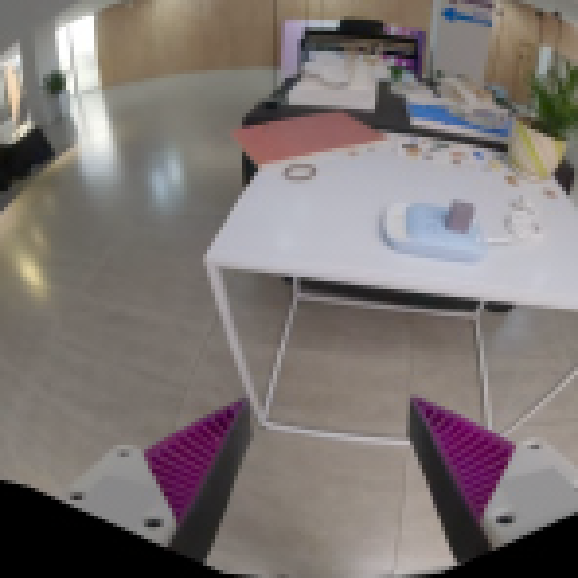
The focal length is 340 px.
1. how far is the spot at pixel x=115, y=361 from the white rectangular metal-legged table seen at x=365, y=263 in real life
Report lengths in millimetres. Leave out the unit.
1255
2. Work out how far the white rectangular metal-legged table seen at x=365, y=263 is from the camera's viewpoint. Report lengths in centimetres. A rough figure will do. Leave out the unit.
52
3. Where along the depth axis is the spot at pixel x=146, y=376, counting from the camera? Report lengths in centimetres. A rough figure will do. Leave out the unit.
129
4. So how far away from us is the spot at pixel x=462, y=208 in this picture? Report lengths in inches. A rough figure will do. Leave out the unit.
19
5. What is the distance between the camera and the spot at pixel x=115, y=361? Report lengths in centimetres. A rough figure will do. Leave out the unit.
133
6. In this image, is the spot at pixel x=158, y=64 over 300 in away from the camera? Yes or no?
No
